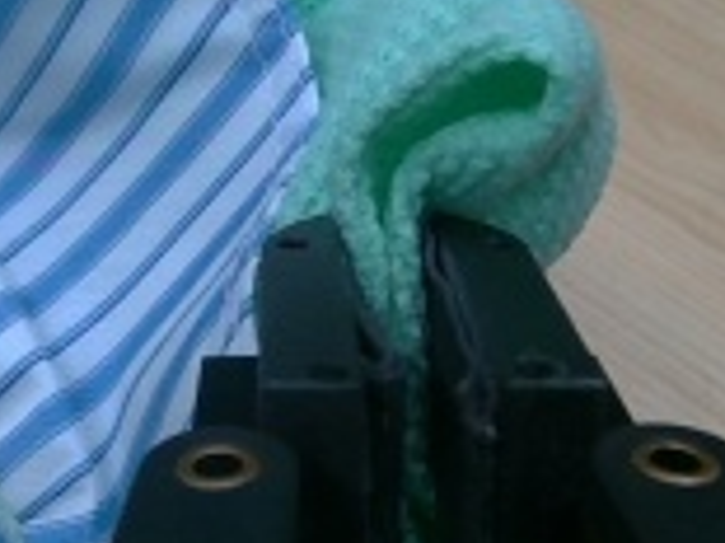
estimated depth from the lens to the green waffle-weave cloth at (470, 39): 96 mm
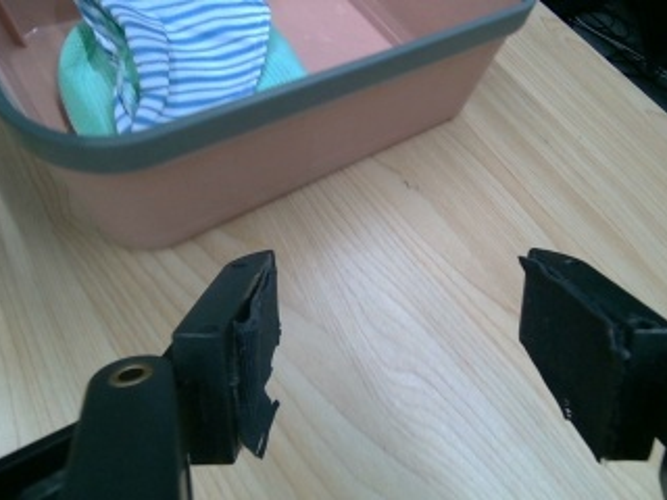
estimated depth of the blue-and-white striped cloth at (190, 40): 260 mm
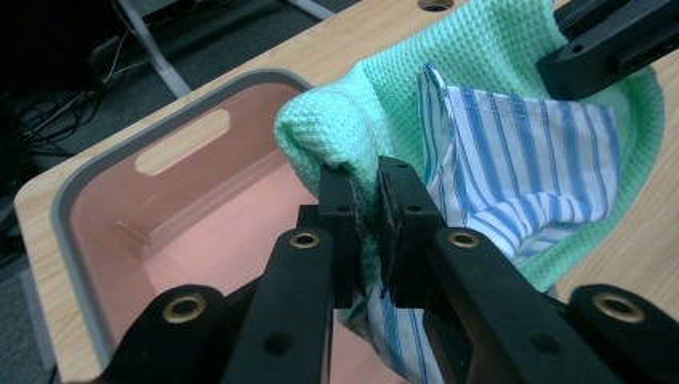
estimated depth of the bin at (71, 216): 229 mm
